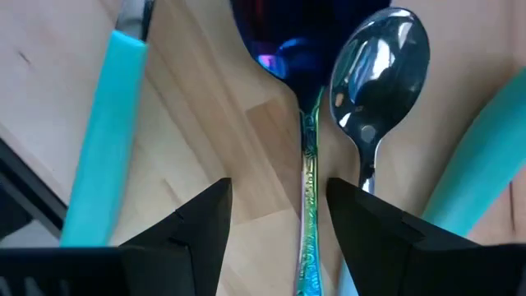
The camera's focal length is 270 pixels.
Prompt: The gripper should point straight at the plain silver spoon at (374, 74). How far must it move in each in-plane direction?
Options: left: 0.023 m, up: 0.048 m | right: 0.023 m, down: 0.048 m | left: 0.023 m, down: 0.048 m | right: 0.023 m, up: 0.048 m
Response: right: 0.023 m, up: 0.048 m

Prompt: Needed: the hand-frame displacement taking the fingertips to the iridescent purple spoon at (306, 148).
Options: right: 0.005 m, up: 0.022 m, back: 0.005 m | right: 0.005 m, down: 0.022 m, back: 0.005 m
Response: right: 0.005 m, up: 0.022 m, back: 0.005 m

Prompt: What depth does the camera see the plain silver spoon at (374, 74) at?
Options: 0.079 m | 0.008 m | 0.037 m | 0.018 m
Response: 0.079 m

